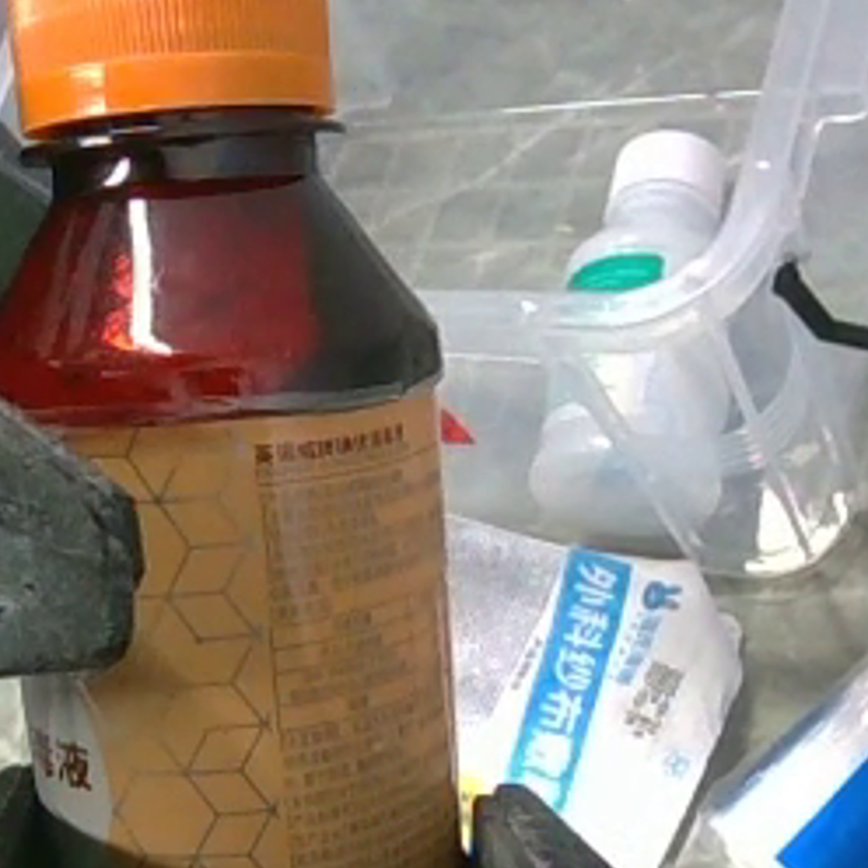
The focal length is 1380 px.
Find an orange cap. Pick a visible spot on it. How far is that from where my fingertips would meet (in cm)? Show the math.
Where the fingertips would meet: at (298, 797), depth ~ 14.9 cm
Orange cap: at (155, 5), depth ~ 11.0 cm
Ahead = object depth - fingertip depth = 11.0 - 14.9 = -3.9 cm
Right of the fingertips ~ -1.1 cm
Down from the fingertips ~ -6.8 cm
Straight-line distance = sqrt(ahead**2 + right**2 + down**2) = sqrt((-3.9)**2 + (-1.1)**2 + (-6.8)**2) = 7.9 cm
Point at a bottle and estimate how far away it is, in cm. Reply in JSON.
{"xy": [250, 782], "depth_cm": 12.0}
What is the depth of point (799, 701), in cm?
32.4
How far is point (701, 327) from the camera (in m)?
0.24
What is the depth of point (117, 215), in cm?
11.6
